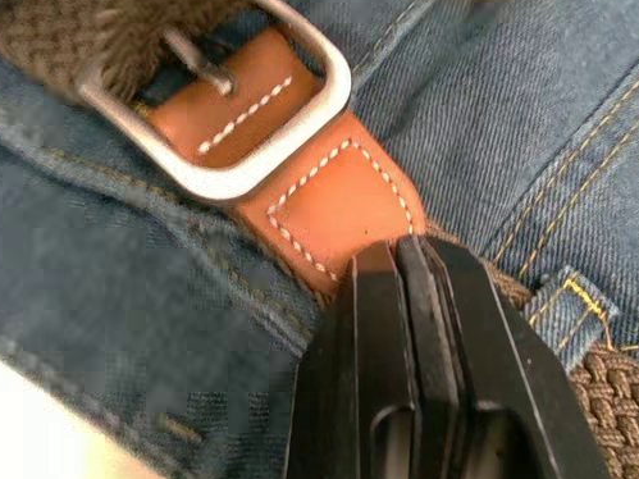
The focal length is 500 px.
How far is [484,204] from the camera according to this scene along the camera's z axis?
106 mm

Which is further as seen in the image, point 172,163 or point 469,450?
point 172,163

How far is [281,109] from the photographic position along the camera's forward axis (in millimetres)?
99

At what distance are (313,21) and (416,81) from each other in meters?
0.027

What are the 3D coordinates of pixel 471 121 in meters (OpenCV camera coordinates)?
(0.034, -0.026, 0.111)

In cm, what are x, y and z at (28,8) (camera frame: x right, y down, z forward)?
(-5.8, -4.6, 10.5)

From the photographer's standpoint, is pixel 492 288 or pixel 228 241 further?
pixel 228 241

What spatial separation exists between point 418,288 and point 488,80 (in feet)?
0.210

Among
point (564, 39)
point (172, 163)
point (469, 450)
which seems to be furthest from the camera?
point (564, 39)

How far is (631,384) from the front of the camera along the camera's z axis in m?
0.089

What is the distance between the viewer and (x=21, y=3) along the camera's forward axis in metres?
0.105

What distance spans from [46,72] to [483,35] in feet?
0.309

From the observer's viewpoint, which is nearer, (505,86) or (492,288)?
(492,288)

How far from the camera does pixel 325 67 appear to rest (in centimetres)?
10.0

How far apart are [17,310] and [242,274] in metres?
0.042

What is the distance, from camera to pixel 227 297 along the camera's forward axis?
98 mm

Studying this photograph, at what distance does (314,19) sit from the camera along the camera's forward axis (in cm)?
11.4

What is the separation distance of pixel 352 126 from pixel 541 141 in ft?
0.145

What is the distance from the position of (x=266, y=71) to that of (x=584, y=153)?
0.072 metres

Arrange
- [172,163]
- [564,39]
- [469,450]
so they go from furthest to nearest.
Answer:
[564,39] → [172,163] → [469,450]

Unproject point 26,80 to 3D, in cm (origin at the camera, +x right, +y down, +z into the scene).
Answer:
(-5.9, -3.2, 10.6)

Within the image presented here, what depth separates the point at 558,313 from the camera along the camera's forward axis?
0.310 feet

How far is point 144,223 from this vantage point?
10.1cm
